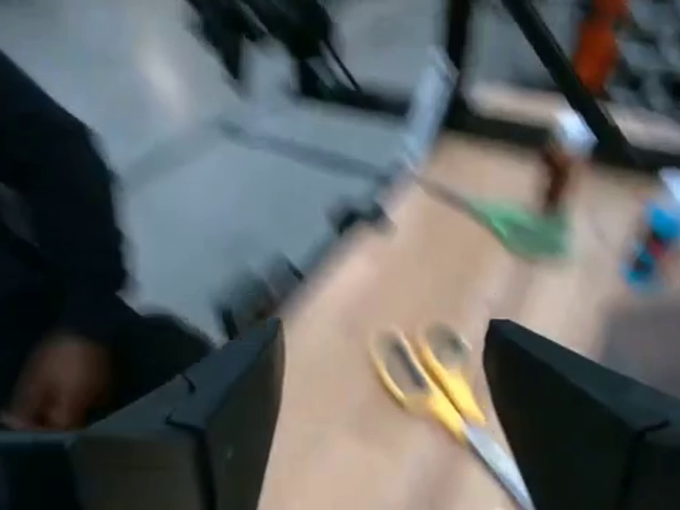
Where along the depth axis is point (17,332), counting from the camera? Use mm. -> 476 mm from the camera.
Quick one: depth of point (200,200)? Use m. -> I'd say 2.050 m.
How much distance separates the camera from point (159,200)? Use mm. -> About 2064 mm from the camera.
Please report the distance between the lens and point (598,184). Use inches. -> I'd estimate 21.6 in.
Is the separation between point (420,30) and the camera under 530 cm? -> yep
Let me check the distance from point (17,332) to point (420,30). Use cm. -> Just about 333.2 cm.
